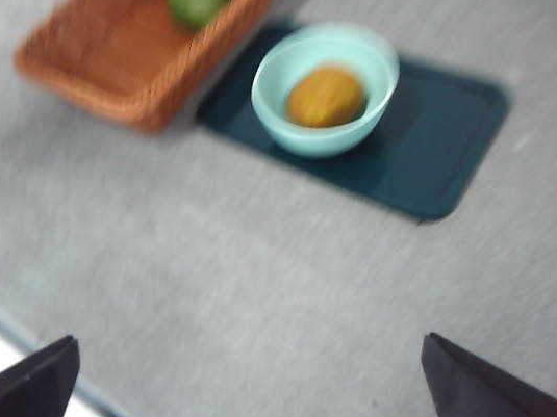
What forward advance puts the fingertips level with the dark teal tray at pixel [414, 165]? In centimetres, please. 30.2 centimetres.
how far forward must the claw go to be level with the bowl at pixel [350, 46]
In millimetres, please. Something like 347 millimetres.
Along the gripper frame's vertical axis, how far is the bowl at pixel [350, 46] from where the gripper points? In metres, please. The gripper should go 0.079 metres up.
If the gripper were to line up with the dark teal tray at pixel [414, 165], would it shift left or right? Should be right.
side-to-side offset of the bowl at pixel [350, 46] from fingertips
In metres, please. My estimate is 0.088 metres to the right.
